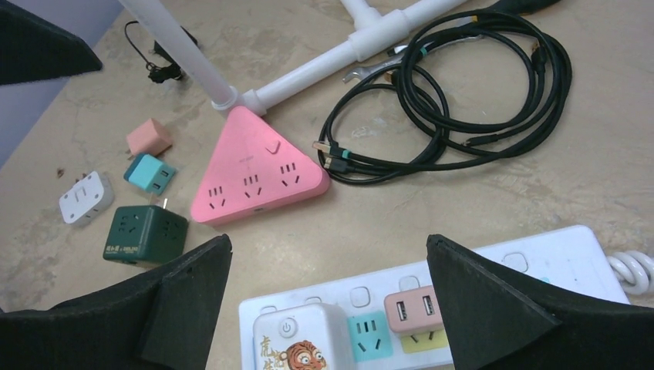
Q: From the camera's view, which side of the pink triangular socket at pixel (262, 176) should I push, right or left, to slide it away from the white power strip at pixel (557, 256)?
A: Right.
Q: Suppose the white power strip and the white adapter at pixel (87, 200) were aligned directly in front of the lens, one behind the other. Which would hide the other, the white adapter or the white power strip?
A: The white power strip.
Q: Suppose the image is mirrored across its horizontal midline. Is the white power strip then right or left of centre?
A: Right.
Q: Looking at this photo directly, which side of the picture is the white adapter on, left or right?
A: Left.
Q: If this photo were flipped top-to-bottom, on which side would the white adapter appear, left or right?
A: Left.
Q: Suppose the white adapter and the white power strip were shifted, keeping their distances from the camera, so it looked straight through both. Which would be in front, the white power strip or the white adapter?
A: The white power strip.
